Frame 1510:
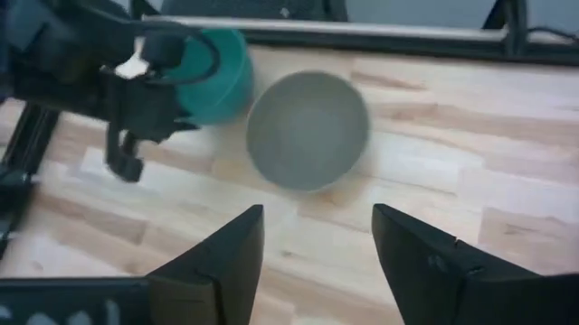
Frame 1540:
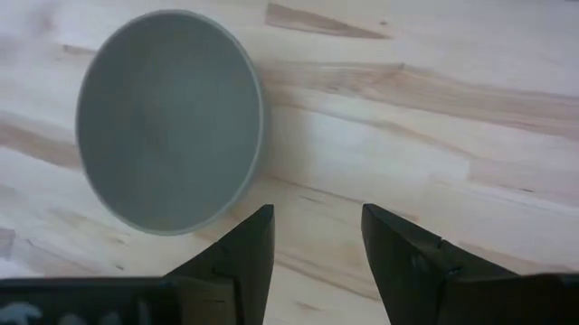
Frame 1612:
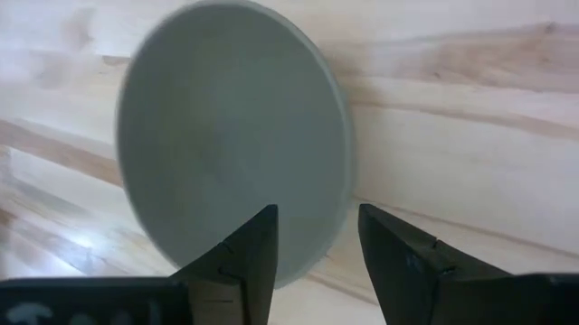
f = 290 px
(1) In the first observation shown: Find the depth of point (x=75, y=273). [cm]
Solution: Its depth is about 48.0 cm.
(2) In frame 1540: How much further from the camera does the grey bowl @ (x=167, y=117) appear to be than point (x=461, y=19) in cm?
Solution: The grey bowl @ (x=167, y=117) is 3.4 cm farther back.
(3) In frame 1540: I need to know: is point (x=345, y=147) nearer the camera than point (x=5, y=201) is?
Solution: yes
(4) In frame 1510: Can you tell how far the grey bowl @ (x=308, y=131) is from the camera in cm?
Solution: It's 38.7 cm away.
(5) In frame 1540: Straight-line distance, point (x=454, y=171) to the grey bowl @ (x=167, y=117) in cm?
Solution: It comes to 22.7 cm.
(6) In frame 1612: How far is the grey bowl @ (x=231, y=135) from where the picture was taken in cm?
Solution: Close to 20.0 cm.
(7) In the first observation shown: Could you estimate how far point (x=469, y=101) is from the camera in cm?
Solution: 36.6 cm from the camera.
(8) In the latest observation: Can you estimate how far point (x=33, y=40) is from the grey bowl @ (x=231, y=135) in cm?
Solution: I get 32.5 cm.
